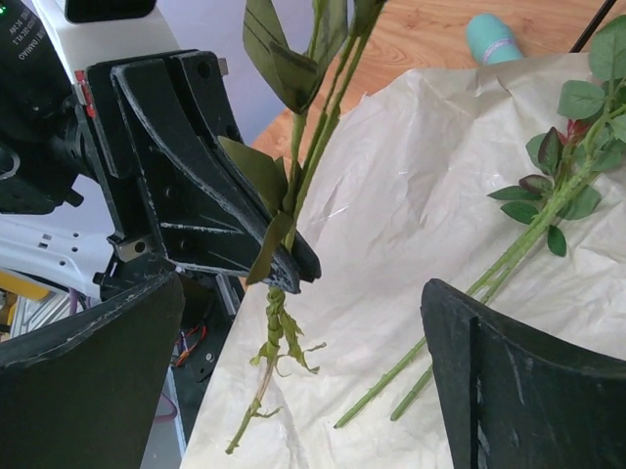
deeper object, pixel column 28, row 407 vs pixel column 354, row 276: Pixel column 354, row 276.
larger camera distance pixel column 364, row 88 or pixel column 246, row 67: Pixel column 246, row 67.
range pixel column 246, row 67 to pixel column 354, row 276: 453 mm.
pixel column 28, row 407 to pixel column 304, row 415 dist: 358 mm.
